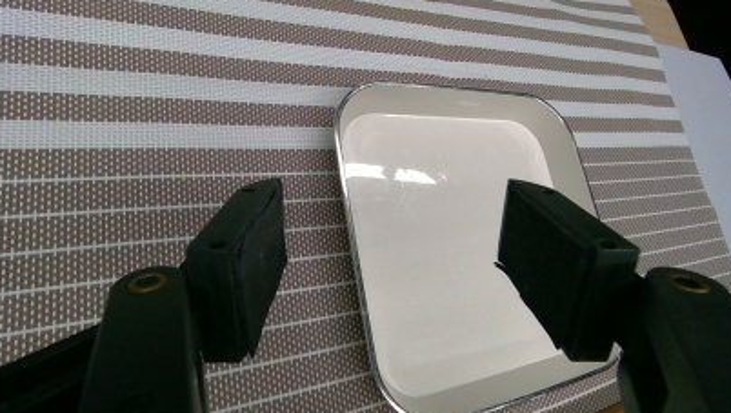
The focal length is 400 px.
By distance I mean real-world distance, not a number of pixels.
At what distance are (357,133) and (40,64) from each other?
126 millimetres

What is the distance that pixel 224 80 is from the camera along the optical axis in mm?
175

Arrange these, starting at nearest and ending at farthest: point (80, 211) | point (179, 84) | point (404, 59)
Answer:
point (80, 211), point (179, 84), point (404, 59)

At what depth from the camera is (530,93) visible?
25.3cm

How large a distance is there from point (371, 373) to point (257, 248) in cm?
10.4

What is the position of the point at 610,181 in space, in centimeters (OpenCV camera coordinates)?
(16.4, -1.7, 26.1)

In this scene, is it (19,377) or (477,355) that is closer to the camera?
(19,377)

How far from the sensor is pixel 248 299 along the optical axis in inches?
3.03

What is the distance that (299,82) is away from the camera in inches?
7.48

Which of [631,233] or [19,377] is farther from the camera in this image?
[631,233]

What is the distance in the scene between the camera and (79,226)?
0.452 feet

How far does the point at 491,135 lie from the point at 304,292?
140 mm

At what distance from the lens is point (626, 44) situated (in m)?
0.319

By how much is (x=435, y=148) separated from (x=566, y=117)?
0.377 ft

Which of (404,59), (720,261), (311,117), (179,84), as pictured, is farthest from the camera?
(720,261)

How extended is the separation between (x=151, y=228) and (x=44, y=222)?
0.106 feet

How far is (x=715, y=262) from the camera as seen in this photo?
28.5 cm

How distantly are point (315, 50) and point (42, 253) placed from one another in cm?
14.3

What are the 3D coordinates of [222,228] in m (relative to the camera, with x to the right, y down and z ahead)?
(-0.028, 0.004, 0.078)

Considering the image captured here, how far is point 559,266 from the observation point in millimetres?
81

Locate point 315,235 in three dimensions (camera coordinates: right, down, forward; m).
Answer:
(-0.022, 0.013, 0.171)

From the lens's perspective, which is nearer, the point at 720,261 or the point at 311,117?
the point at 311,117

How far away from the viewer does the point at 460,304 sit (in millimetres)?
186
